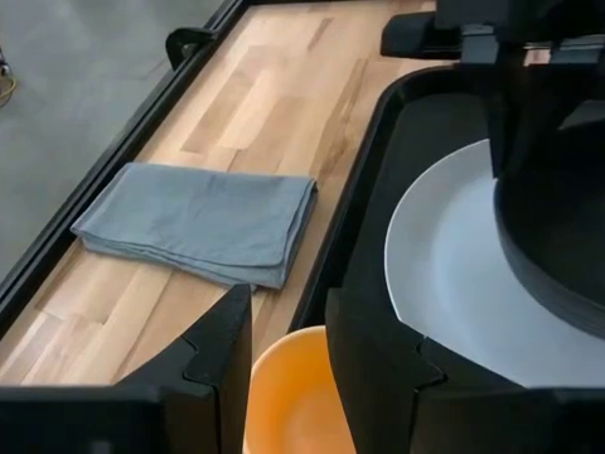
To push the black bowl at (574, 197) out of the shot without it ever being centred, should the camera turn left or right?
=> left
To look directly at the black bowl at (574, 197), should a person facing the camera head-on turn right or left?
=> left
